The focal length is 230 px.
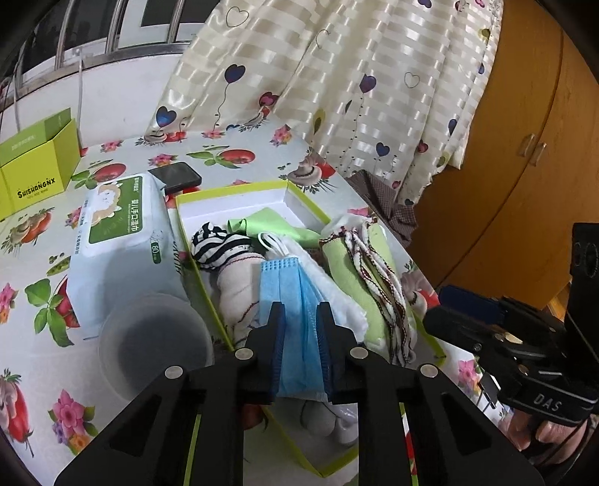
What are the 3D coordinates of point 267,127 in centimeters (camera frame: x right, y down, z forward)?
(-6.5, -27.2, 45.2)

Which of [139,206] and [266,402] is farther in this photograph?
[139,206]

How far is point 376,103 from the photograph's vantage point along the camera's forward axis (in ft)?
1.842

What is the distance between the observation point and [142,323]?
0.105 metres

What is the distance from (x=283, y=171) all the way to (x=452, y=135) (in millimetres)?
662

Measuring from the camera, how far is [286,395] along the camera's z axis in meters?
0.112

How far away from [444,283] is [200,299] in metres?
0.986

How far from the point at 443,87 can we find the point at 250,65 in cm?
61.0

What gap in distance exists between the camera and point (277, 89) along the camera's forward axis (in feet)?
1.390

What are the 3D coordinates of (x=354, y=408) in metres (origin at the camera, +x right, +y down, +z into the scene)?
(0.035, 0.098, 0.116)

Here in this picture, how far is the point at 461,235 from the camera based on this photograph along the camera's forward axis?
0.745m

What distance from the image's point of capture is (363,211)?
311 millimetres

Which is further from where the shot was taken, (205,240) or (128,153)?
(128,153)

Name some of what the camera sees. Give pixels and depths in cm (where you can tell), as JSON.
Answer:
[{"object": "black phone", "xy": [176, 176], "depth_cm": 29.3}, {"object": "blue face mask", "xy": [292, 299], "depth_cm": 13.0}, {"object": "striped black-and-white sock", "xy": [215, 243], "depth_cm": 17.0}, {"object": "clear plastic cup", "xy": [155, 344]}, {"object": "folded green cloth", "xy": [273, 224], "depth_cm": 19.0}, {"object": "green carton", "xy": [36, 165]}]

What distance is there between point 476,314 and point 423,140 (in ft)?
2.438

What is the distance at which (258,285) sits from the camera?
0.154 m

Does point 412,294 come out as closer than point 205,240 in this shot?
No

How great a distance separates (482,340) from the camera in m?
0.087
